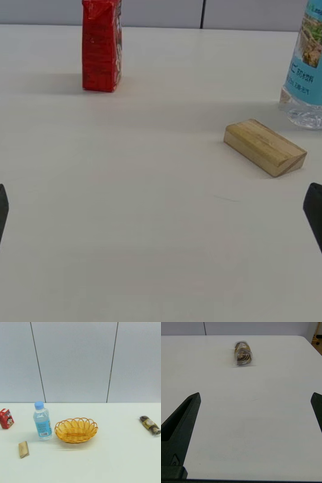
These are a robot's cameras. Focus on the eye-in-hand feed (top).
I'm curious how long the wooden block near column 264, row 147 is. 6.6 cm or so.
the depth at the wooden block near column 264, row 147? Around 30.6 cm.
